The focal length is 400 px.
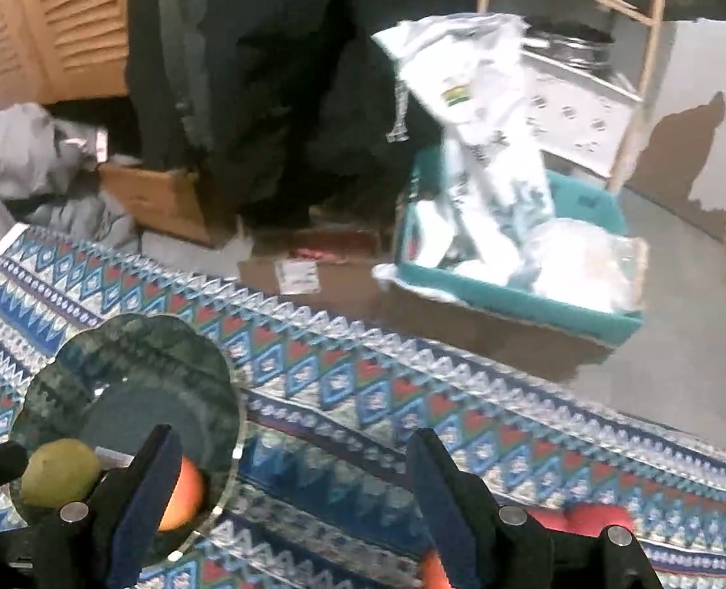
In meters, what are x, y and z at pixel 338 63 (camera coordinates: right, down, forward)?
(-0.021, -0.324, 0.494)

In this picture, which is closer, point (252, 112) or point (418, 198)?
point (252, 112)

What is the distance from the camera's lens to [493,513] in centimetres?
7.2

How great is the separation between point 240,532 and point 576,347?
47.0 cm

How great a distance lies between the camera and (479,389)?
1.117 ft

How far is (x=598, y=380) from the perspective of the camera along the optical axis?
78.6cm

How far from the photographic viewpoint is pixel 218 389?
0.30 m

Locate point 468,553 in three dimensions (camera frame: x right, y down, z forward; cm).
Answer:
(2.2, 4.8, 6.4)

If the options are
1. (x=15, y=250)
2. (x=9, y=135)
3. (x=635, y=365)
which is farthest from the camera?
(x=635, y=365)

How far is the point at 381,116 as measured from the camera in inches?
19.99

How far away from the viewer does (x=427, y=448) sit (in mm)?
96

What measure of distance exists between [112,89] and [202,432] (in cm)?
71.6

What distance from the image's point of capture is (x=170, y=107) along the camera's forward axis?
52.9cm

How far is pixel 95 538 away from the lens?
0.05m

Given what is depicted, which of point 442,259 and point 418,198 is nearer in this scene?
point 442,259

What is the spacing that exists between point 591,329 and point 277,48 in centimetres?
51.8

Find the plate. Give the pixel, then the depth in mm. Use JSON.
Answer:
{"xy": [153, 381], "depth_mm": 336}

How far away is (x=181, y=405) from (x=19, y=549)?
0.30m
